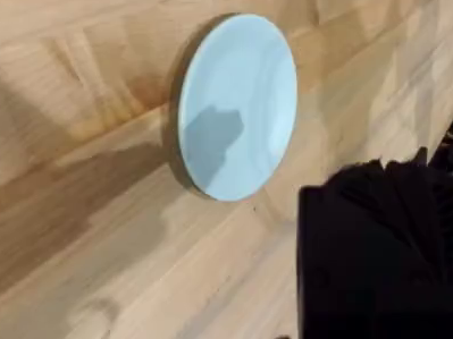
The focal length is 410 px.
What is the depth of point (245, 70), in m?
0.251
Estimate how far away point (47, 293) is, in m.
0.173
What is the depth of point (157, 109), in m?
0.205
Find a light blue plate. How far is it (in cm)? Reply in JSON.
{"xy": [237, 108], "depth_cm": 25.2}
